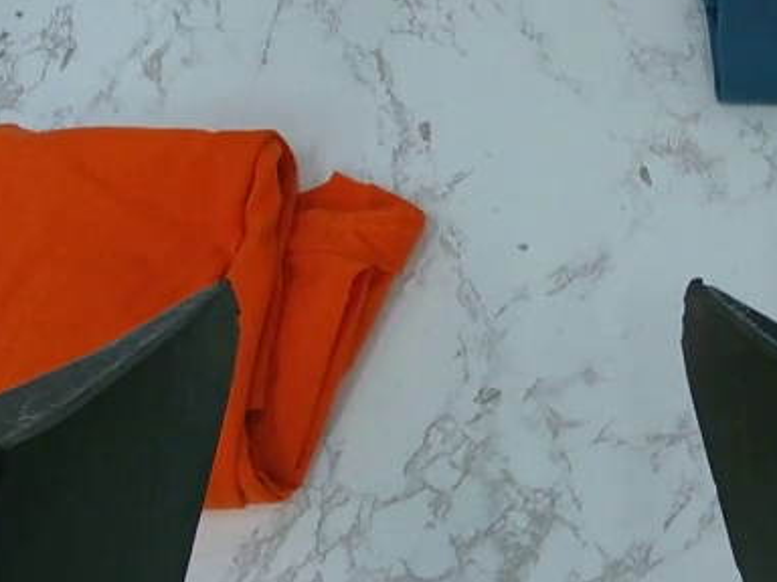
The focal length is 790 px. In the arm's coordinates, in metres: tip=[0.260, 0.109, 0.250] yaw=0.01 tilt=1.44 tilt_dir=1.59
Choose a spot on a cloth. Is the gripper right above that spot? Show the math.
Cloth: pixel (88, 229)
Going straight down, the gripper lands at: (514, 532)
Offset right in the picture ~ -0.209 m
Offset up in the picture ~ 0.142 m
Picture right, in the arm's axes = (cos(yaw), sin(yaw)) = (cos(0.01), sin(0.01)) = (1.000, 0.010)
Picture up, in the arm's axes = (-sin(yaw), cos(yaw)) = (-0.010, 1.000)
Move = offset right * picture right + offset up * picture up = -0.209 * (1.000, 0.010) + 0.142 * (-0.010, 1.000) = (-0.210, 0.140) m
Target = tip + move = (0.260, 0.109) + (-0.210, 0.140) = (0.050, 0.249) m
Length of the move = sqrt((-0.210)**2 + 0.140**2) = 0.252 m
Lined up (within 0.02 m)? 0.252 >= 0.02, so no
